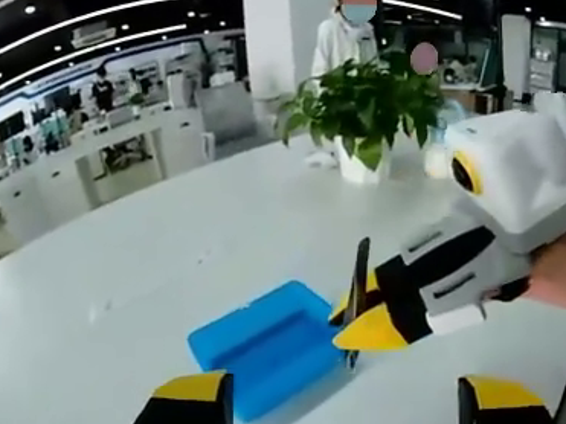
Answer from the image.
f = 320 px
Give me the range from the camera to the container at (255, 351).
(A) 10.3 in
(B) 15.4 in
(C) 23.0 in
B

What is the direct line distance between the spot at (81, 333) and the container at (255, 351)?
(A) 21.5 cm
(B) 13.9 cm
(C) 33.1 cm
C

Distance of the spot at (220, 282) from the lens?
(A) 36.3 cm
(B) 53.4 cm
B

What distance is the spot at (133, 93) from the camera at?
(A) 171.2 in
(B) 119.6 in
A

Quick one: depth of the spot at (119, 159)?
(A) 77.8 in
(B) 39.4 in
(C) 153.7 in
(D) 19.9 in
C

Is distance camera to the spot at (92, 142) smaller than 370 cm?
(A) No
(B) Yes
B

